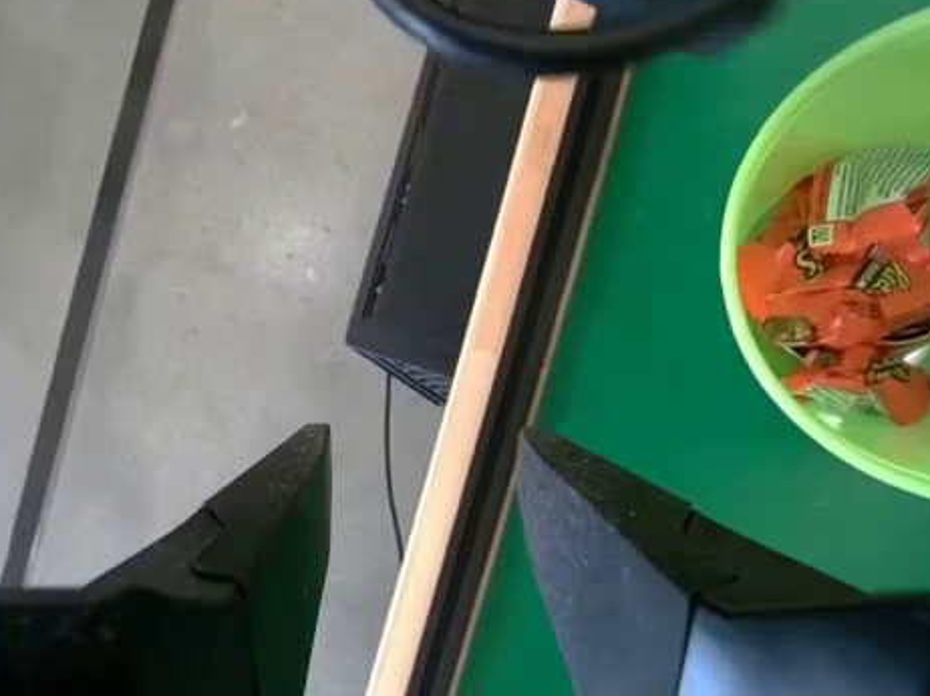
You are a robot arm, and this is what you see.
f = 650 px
lateral delta fingertips to the lime green basket at (910,89)
Round it. Reply in plain English.
Best guess: 17 centimetres right.
fingertips to the lime green basket at (910,89), forward component along the approach axis only? Round it. Reply in plain English.
Looks like 13 centimetres.
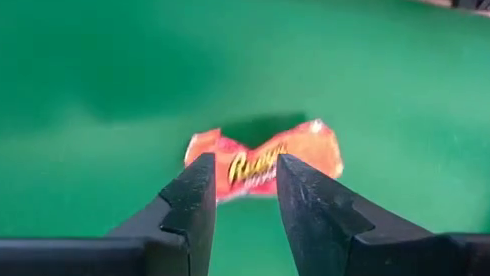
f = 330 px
fingertips to the orange-wrapped candy at (246,166), forward component along the approach axis only? Round it. Reply in plain English.
Looks like 4 centimetres.
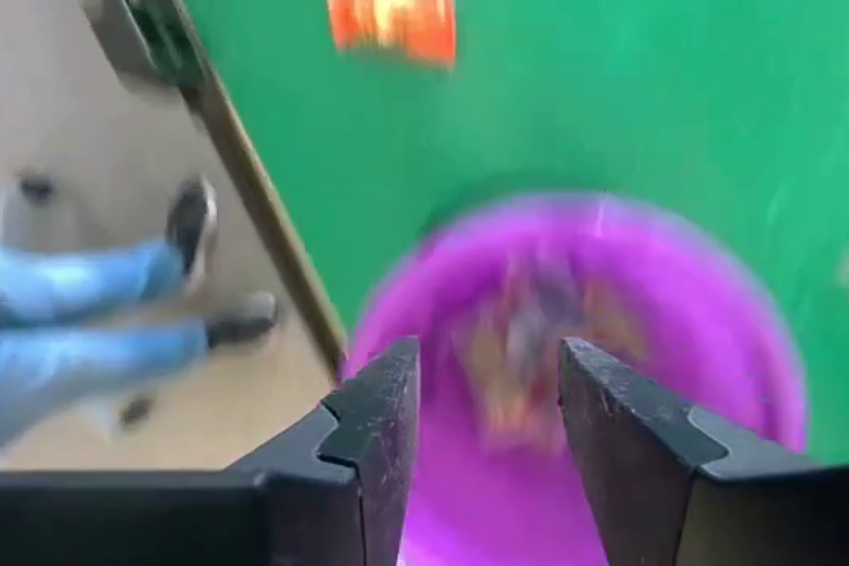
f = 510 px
fingertips to the purple basket at (499,513), forward component along the approach axis only? Round it. Reply in plain English.
Looks like 9 centimetres.
